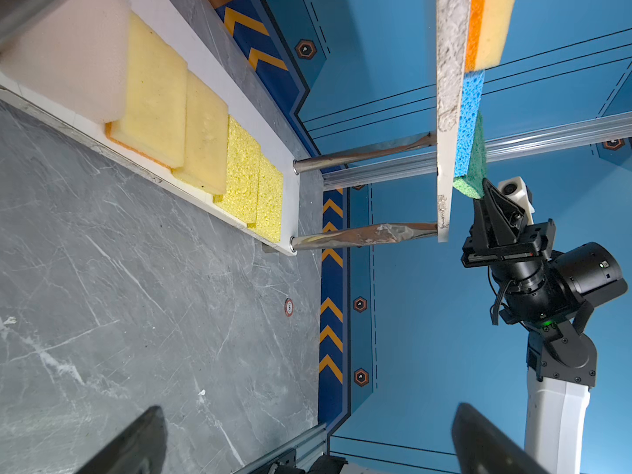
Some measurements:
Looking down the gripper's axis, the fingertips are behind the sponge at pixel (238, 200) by 13 in.
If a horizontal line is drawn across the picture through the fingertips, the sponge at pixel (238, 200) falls above it.
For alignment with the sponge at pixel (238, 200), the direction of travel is left.
